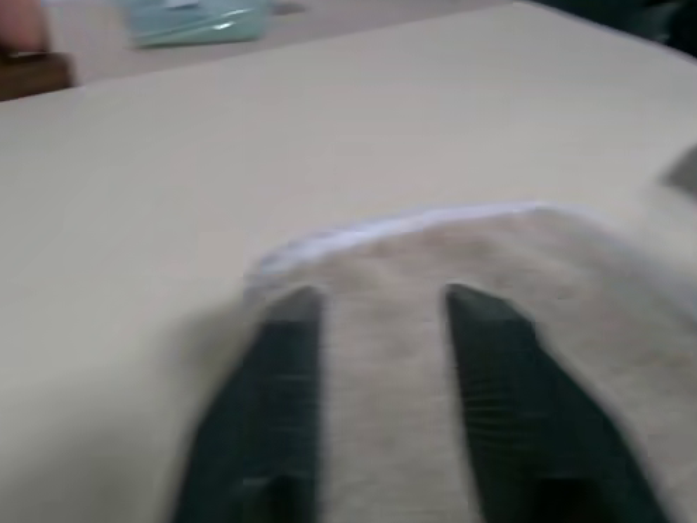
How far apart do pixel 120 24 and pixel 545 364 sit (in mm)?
520

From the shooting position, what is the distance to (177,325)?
0.214 metres

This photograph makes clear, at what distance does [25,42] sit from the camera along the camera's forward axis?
0.350 metres

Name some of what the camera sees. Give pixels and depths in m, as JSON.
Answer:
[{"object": "towel", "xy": [517, 283], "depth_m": 0.231}]

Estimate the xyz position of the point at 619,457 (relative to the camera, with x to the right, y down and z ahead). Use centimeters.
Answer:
(3.1, 2.3, 6.5)

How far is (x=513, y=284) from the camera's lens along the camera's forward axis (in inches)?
9.09

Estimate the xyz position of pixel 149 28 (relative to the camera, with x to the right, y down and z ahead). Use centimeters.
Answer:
(-16.7, -19.5, 45.8)

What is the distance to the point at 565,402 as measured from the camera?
0.070 meters

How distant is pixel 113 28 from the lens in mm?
473

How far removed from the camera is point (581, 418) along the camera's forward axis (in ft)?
0.224

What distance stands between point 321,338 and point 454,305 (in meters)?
0.029

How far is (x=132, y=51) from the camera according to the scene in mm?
440

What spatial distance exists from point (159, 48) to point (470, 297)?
43.5cm

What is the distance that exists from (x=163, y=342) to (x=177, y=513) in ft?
0.508

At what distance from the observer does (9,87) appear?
35.1 cm
